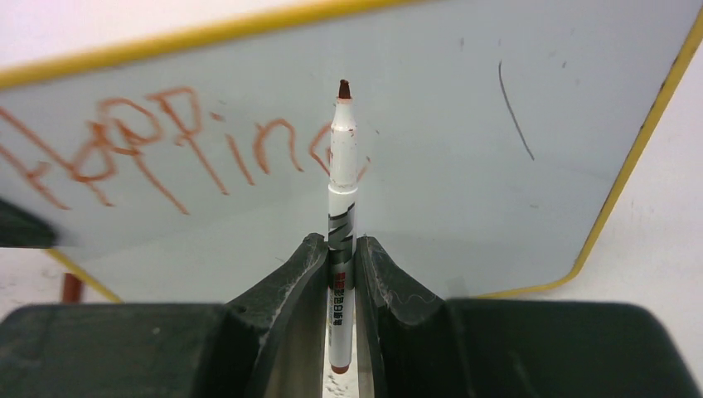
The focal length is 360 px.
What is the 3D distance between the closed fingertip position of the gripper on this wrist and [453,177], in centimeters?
6.3

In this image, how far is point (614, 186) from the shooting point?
0.180 meters

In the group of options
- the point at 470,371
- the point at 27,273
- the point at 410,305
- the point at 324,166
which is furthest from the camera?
the point at 27,273

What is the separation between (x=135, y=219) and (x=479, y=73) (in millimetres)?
169

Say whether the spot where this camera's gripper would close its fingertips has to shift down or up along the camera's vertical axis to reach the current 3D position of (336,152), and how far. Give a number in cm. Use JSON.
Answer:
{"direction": "up", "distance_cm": 3.3}

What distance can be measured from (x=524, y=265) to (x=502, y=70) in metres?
0.135

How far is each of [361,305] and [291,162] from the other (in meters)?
0.078

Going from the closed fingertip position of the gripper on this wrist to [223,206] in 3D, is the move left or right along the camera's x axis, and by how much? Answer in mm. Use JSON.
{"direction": "left", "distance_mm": 57}

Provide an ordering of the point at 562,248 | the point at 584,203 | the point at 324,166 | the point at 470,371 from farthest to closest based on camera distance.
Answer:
the point at 562,248 > the point at 584,203 > the point at 324,166 > the point at 470,371

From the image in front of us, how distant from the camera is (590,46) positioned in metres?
0.132

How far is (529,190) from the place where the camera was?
178 millimetres

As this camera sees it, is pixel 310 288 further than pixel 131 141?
No

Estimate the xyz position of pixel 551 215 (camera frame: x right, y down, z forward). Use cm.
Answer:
(10.9, 0.9, 19.2)

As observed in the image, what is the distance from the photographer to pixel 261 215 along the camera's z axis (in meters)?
0.179

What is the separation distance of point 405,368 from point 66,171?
0.169 meters

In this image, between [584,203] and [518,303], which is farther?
[584,203]

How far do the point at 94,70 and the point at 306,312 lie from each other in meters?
0.118

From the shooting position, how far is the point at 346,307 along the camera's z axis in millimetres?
127

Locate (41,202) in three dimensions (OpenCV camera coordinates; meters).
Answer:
(-0.142, 0.002, 0.164)

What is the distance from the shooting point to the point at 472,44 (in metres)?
0.129

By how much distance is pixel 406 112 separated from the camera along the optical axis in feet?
0.475

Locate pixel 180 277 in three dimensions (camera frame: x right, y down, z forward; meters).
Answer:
(-0.098, 0.046, 0.209)

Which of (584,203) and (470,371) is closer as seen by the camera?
(470,371)

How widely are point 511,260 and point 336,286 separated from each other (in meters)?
0.140

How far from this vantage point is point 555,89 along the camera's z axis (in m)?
0.142

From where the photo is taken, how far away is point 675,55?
0.445 ft

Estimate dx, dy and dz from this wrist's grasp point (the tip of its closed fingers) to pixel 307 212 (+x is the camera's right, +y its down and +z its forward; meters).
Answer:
(-0.017, -0.011, 0.031)
